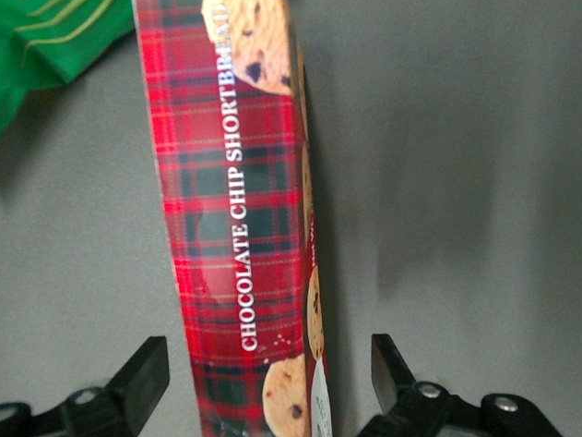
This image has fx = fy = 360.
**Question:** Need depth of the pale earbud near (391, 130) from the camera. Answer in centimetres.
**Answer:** not found

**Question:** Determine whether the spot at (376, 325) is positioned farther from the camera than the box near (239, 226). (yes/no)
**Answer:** yes

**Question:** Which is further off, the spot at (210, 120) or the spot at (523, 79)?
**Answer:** the spot at (523, 79)

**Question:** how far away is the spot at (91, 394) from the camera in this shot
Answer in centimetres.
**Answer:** 10.5 cm

